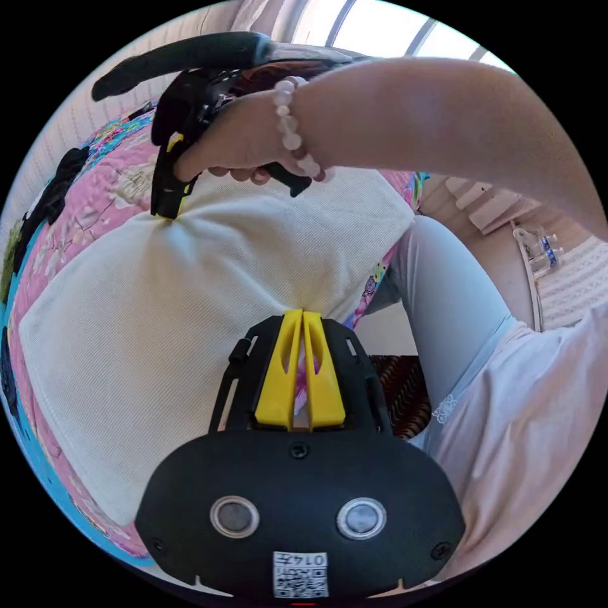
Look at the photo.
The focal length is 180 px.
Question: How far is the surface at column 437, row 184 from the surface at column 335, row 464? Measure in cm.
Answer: 181.2 cm.

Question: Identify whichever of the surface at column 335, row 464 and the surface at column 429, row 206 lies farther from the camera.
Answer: The surface at column 429, row 206.

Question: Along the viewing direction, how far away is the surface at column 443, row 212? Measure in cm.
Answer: 119.2 cm.

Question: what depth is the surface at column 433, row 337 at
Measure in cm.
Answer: 27.1 cm.

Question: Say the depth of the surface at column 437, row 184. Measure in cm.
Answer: 100.8 cm.

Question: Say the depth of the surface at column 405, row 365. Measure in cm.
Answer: 41.0 cm.

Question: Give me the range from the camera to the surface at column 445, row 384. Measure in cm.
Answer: 22.7 cm.

